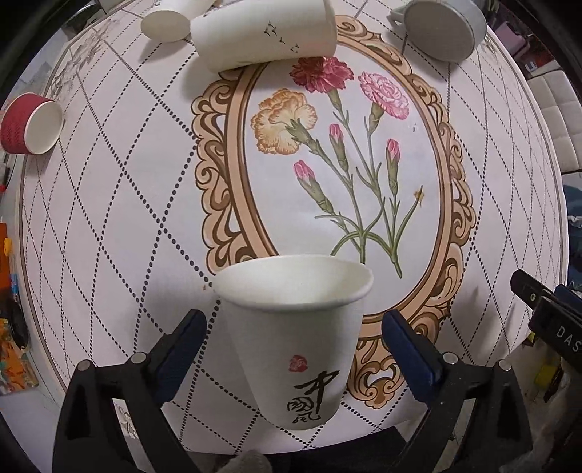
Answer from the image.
How far into the scene is the white paper cup at (294, 338), counting from the camera? Roughly is fine. Reply in plain English. (Use "absent" if it's out of view.) -> The camera is 74 mm from the white paper cup at (294, 338).
distance camera the spot at (367, 265)
Roughly is fine. Reply in plain English. -> I'd estimate 142 mm.
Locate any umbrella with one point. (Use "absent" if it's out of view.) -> absent
Less than 100 mm from the camera: is that where the spot at (205, 363) is? -> no
